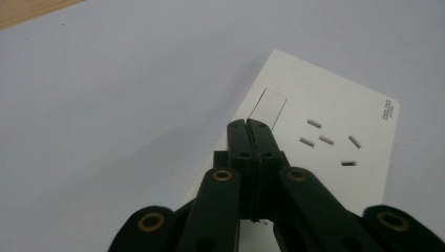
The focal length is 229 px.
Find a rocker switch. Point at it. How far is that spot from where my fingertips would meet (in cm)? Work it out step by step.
Where the fingertips would meet: pixel (242, 141), depth ~ 11.4 cm
Rocker switch: pixel (268, 107), depth ~ 12.8 cm
Forward = object depth - fingertip depth = 12.8 - 11.4 = 1.4 cm
Right of the fingertips ~ 1.6 cm
Down from the fingertips ~ -1.8 cm
Straight-line distance = sqrt(forward**2 + right**2 + down**2) = sqrt(1.4**2 + 1.6**2 + (-1.8)**2) = 2.8 cm
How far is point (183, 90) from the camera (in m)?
0.160
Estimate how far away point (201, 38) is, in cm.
18.3
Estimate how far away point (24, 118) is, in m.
0.145
